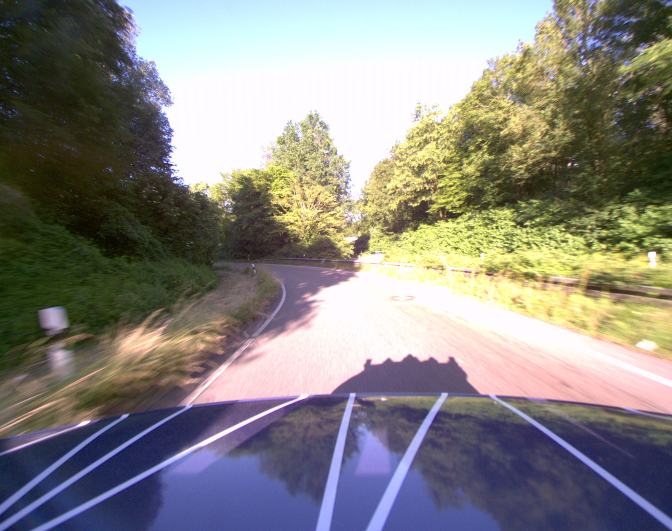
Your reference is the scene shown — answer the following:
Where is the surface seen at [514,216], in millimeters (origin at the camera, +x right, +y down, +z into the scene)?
(16283, -4421, 23456)

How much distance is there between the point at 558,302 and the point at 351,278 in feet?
38.1

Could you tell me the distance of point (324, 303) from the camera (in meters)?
9.41

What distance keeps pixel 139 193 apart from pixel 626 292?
2354 cm

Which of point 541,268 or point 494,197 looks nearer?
point 541,268

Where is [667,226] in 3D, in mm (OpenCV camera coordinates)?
(16351, -1904, 12259)

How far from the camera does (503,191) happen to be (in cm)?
2927

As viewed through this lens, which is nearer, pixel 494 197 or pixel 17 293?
pixel 17 293

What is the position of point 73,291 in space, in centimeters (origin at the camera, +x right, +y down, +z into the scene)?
(-650, 64, 725)

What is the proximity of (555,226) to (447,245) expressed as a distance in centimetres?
1300

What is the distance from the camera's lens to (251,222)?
139 feet

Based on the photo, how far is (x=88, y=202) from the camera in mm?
12917

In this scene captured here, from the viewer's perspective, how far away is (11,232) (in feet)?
26.9

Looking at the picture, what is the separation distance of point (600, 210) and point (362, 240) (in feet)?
192

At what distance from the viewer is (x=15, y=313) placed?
5797mm

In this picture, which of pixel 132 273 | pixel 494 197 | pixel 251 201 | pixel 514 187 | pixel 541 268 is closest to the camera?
pixel 541 268

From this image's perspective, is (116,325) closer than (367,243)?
Yes

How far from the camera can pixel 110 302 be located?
6.85 meters

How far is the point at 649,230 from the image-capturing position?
43.8 ft

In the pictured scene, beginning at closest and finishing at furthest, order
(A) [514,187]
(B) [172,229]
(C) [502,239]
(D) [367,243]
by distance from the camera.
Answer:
1. (B) [172,229]
2. (C) [502,239]
3. (A) [514,187]
4. (D) [367,243]

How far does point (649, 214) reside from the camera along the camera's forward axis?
47.7 ft

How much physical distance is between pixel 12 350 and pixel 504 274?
1088cm

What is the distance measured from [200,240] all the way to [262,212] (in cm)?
2261
